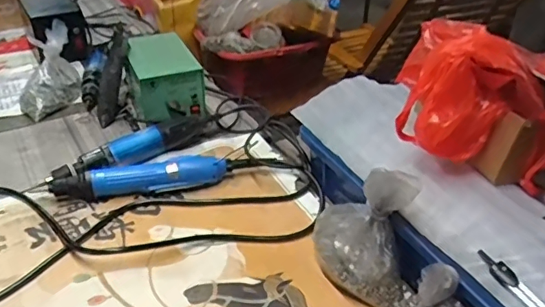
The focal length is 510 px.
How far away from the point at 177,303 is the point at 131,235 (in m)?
0.12

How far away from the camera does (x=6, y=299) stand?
19.59 inches

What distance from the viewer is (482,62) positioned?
47.1cm

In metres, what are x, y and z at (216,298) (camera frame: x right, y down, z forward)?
(-0.055, 0.143, 0.504)

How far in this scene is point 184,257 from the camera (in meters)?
0.55

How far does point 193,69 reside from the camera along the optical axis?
739mm

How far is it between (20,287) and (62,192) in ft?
0.45

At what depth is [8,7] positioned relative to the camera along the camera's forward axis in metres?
1.17

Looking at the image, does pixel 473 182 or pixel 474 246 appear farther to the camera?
pixel 473 182

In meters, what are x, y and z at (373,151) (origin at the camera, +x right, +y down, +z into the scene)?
(0.117, -0.002, 0.588)

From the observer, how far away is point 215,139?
2.485 feet

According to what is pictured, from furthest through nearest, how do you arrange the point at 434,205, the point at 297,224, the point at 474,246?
the point at 297,224, the point at 434,205, the point at 474,246

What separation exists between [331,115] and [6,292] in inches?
16.00

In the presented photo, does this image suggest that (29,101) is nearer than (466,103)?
No

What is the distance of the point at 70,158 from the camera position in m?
0.73

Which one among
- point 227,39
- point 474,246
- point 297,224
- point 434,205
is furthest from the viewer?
point 227,39

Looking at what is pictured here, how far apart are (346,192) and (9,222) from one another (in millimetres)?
396

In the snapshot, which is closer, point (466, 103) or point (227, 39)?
point (466, 103)

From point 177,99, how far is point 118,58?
11.1cm

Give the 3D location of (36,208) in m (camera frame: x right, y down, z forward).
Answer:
(-0.283, 0.066, 0.614)

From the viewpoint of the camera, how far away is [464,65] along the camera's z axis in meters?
0.47

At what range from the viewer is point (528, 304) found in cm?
40.4

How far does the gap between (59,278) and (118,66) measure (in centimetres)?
35.7
